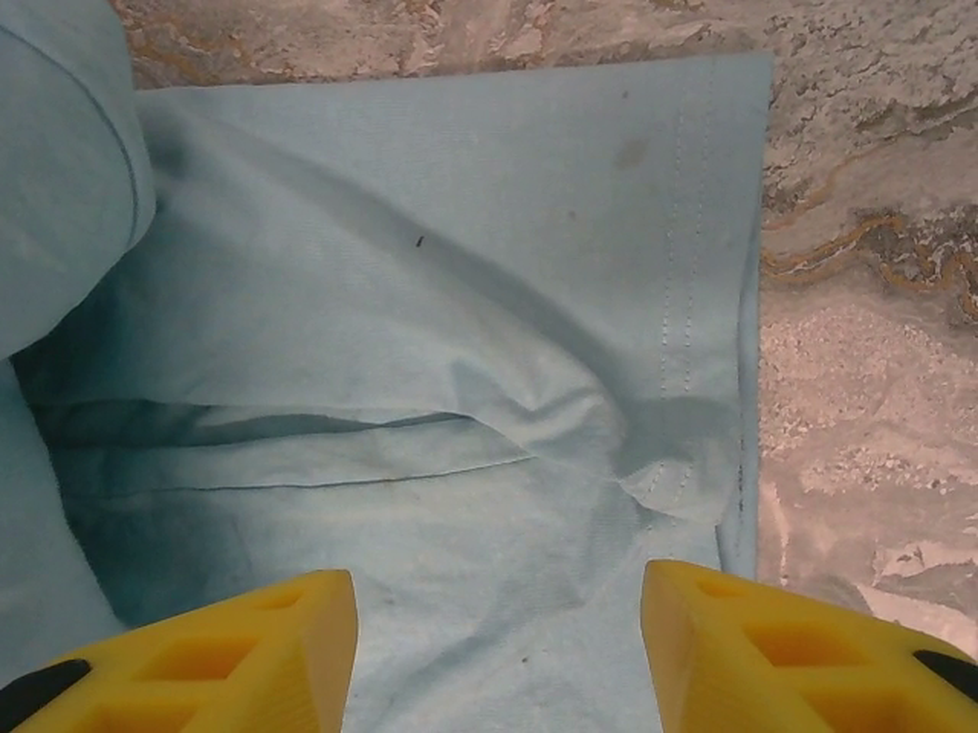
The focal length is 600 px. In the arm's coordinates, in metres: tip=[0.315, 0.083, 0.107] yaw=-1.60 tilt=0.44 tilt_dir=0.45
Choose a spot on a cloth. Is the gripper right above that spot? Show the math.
Cloth: at (422, 336)
Where the gripper would land: (560, 465)
Gap right in the image ≈ -0.041 m
Gap up in the image ≈ 0.040 m
Image right, in the arm's axes = (cos(yaw), sin(yaw)) = (cos(-1.60), sin(-1.60)) = (-0.029, -1.000)
Image up, in the arm's axes = (-sin(yaw), cos(yaw)) = (1.000, -0.029)
Move = gap right × image right + gap up × image up = -0.041 × (-0.029, -1.000) + 0.040 × (1.000, -0.029) = (0.041, 0.040) m
New position = tip + move = (0.315, 0.083) + (0.041, 0.040) = (0.356, 0.123) m
Distance to move = √(0.041² + 0.040²) = 0.057 m
Lined up (within 0.02 m)? 0.057 ≥ 0.02, so no
